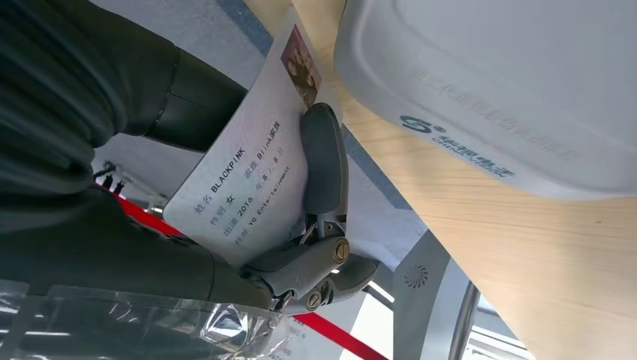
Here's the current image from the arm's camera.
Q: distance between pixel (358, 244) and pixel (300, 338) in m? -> 1.04 meters.
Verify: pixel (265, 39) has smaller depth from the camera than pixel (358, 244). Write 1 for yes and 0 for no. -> 1
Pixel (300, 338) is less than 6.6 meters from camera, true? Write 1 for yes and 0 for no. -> 1
